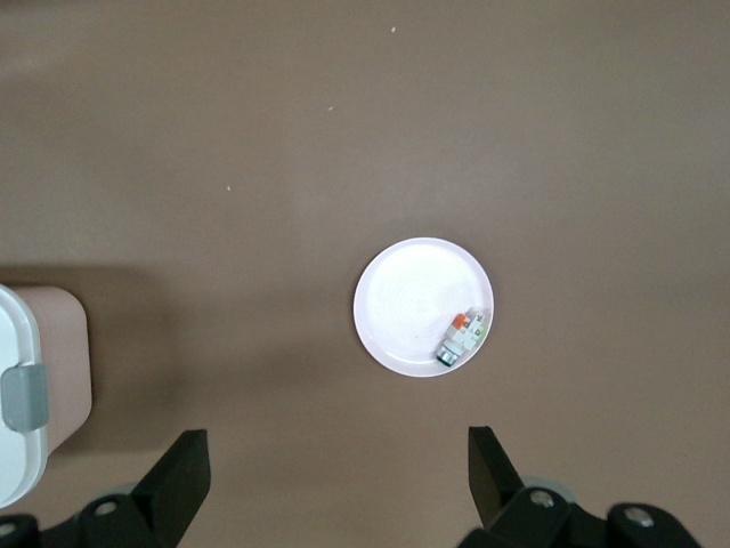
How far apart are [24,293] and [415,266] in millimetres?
458

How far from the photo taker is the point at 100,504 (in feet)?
0.340

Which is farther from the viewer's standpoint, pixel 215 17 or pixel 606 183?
pixel 606 183

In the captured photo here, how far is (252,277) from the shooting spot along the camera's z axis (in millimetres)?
585

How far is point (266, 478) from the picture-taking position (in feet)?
1.999

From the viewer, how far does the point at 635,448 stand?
0.625 meters

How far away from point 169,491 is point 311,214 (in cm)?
48.3

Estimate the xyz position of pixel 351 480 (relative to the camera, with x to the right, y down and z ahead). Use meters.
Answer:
(-0.022, 0.285, 0.614)

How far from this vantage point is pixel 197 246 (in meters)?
0.579

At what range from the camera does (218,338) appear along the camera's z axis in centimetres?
59.0

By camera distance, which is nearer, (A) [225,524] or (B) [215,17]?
(B) [215,17]

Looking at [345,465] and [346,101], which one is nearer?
[346,101]

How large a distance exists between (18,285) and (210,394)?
287 mm

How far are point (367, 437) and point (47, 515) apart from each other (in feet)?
1.487

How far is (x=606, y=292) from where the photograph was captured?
0.604 metres

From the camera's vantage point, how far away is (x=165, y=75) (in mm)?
558

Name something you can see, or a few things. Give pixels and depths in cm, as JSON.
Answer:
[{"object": "pink plate", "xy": [399, 297], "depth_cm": 59.2}]

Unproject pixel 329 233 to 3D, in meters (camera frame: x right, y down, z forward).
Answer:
(-0.051, -0.056, 0.584)
